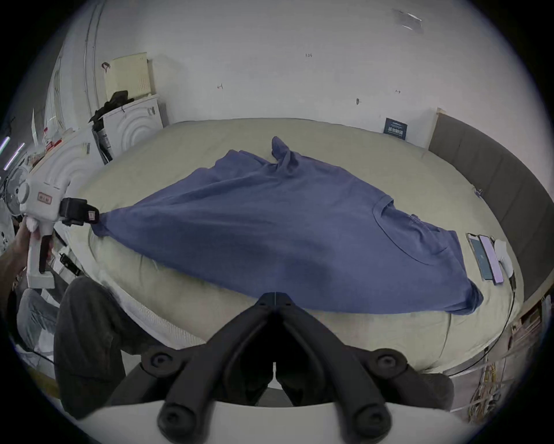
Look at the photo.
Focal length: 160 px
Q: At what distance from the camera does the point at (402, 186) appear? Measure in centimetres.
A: 35.5 centimetres.
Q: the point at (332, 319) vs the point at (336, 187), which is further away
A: The point at (336, 187).
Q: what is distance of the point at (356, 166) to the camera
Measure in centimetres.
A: 41.3 centimetres.
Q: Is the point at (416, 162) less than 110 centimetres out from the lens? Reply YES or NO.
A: YES.
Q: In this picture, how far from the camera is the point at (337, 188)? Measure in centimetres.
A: 31.0 centimetres.
